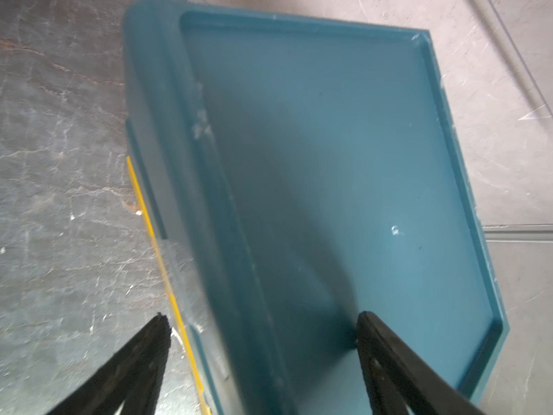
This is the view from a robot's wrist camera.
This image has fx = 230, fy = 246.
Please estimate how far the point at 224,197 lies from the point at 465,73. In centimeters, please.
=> That's roughly 44.0 cm.
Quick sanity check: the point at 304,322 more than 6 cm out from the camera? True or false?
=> true
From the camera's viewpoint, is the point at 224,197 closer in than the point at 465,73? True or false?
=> true
